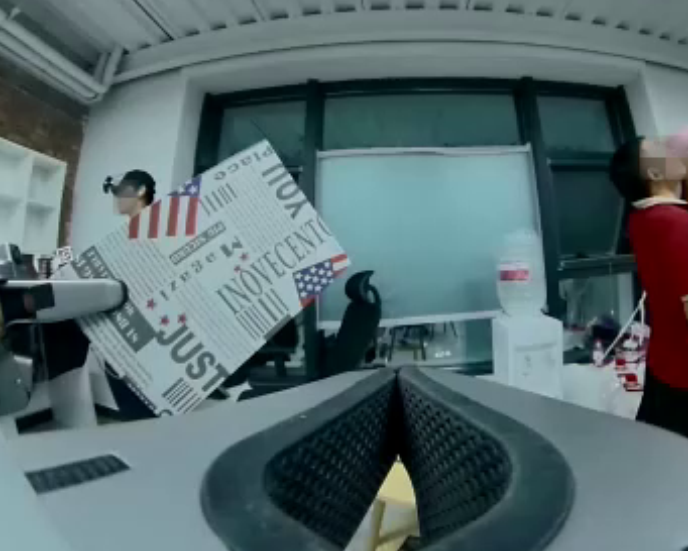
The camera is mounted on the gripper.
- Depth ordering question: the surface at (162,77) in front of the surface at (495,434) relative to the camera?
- no
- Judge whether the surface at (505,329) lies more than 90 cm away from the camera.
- yes
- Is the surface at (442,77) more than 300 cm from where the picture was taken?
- no
